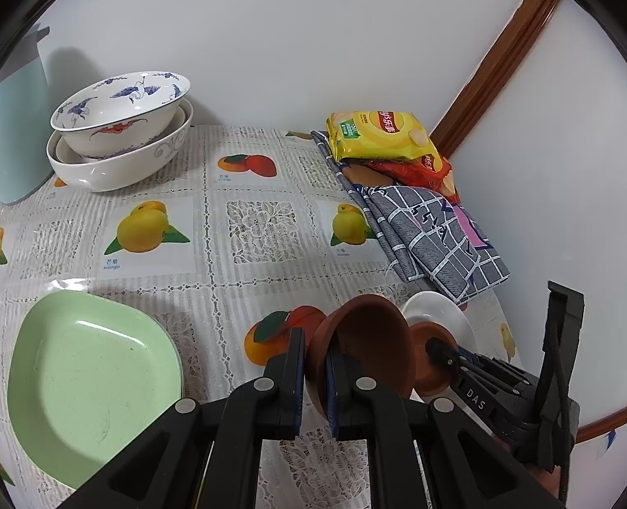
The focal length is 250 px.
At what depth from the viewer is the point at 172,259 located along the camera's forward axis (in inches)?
8.21

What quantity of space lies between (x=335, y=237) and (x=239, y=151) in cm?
18.9

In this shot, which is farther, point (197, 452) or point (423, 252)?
point (423, 252)

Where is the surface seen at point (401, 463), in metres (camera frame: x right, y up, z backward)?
(0.021, -0.049, -0.041)

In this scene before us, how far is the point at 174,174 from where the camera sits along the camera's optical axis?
0.874ft

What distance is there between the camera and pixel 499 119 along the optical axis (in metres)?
0.42

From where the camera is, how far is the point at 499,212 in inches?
18.64

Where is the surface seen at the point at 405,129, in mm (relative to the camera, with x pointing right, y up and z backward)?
(153, 211, -366)

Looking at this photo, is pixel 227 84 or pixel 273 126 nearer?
pixel 227 84

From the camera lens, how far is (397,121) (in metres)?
0.37

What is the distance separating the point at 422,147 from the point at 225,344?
39.6cm

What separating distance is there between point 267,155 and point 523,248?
55.6 cm

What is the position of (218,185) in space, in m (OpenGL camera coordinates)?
(-0.113, 0.083, -0.280)

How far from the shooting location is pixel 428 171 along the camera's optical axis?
41.5 cm

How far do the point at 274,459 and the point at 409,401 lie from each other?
5.72 inches

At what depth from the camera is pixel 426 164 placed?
426 mm

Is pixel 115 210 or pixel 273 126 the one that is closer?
pixel 115 210

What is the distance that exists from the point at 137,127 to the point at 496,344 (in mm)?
549

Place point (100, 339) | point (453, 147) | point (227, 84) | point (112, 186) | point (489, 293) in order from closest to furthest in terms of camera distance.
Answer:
point (100, 339)
point (112, 186)
point (227, 84)
point (489, 293)
point (453, 147)

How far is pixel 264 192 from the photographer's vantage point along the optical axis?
30.4cm

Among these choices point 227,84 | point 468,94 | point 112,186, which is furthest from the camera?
point 468,94

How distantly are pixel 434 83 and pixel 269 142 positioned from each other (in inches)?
15.93

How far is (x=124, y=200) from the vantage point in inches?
8.61
